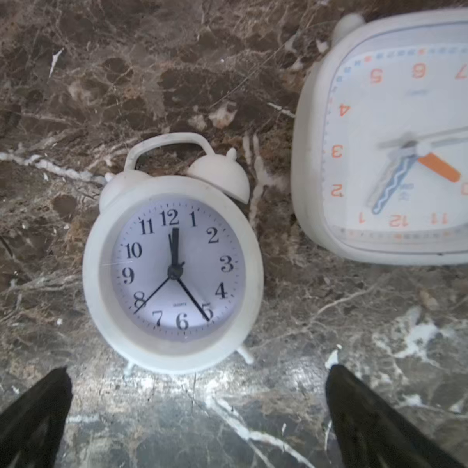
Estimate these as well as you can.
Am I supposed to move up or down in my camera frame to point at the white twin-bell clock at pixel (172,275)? up
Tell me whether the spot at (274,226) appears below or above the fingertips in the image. above
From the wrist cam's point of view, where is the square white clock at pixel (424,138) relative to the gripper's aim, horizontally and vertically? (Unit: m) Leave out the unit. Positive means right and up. [0.094, 0.072]
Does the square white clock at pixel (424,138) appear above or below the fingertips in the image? above
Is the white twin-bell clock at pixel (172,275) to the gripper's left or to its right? left
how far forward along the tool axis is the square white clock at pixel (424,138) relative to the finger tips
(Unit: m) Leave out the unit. 0.052
